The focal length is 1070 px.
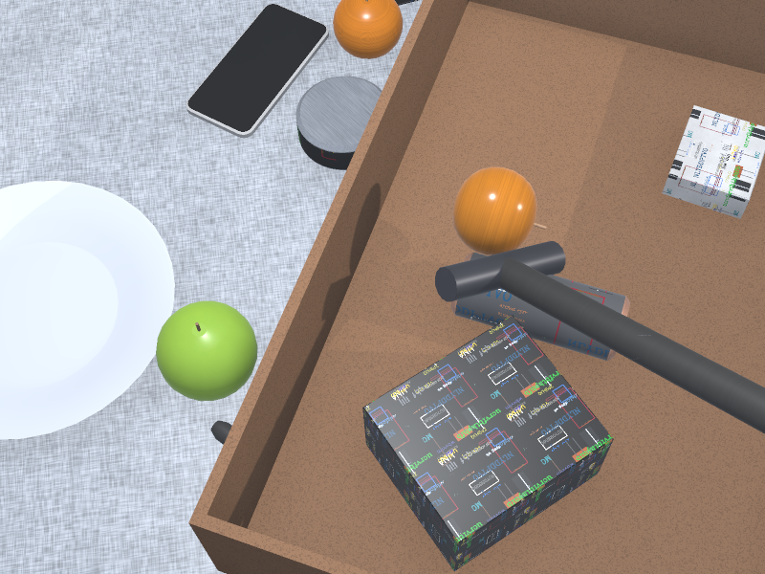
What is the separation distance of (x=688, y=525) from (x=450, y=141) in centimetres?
39.1

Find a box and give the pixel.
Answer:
(485,440)

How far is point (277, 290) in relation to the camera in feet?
2.966

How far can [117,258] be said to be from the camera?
913 mm

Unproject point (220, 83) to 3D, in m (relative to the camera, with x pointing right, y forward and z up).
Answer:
(-0.151, 1.003, 0.190)

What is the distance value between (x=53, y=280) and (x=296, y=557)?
0.369 m

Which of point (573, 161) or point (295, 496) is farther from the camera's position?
point (573, 161)

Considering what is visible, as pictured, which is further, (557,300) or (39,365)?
(39,365)

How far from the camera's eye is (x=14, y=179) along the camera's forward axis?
3.166 feet

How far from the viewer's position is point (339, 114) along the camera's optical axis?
37.34 inches

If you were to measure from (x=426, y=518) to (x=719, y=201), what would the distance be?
14.91 inches

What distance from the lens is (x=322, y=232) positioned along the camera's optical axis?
789mm

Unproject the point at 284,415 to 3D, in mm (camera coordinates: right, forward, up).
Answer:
(-74, 813, -97)

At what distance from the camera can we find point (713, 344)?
2.846 ft

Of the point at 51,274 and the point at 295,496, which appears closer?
the point at 295,496

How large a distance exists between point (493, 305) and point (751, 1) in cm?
36.4

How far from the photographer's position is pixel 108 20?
1.055 m

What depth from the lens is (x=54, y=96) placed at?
101.0 centimetres
